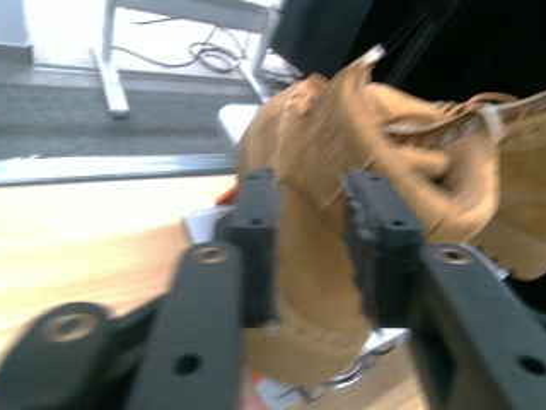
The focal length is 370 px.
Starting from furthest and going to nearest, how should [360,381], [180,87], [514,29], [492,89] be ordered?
[180,87] → [492,89] → [514,29] → [360,381]

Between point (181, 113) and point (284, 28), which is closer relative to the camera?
point (181, 113)

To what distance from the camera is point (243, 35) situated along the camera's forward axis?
2224 mm

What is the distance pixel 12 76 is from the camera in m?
1.372

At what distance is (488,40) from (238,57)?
129.4cm

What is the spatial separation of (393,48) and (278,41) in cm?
66.5

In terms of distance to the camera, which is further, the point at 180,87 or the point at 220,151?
the point at 180,87

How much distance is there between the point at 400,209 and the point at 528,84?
4.895 ft

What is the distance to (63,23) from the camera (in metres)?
1.682

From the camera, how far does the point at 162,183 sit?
1.640 ft

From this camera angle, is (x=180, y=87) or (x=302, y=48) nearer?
(x=180, y=87)

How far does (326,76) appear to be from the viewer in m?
1.829

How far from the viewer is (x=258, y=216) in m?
0.085

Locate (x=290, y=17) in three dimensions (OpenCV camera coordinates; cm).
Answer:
(9.1, -93.5, 183.5)

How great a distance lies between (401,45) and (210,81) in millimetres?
921

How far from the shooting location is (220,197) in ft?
1.646

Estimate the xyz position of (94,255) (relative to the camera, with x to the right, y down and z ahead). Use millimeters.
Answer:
(-190, 54, 400)

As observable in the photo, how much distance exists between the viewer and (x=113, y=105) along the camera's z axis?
1.434 metres

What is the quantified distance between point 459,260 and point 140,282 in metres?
0.381

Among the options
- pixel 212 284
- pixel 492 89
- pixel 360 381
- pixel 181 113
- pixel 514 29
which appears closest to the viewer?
pixel 212 284

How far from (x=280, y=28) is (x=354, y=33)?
450mm

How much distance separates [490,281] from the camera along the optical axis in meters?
0.063

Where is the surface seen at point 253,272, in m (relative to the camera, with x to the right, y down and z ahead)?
(-0.004, 0.015, 0.083)
